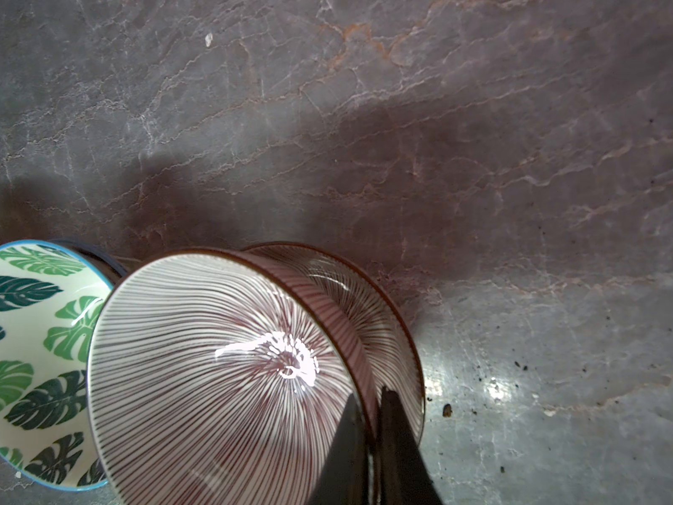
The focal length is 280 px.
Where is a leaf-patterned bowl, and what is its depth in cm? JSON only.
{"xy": [39, 291], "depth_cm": 16.3}
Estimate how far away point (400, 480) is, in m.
0.060
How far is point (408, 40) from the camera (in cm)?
15.3
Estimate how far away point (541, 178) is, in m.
0.144
